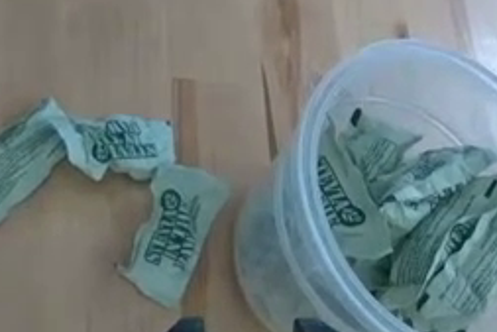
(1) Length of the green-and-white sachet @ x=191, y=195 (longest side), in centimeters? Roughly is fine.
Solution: around 5 centimeters
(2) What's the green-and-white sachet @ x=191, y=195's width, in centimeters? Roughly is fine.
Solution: around 2 centimeters
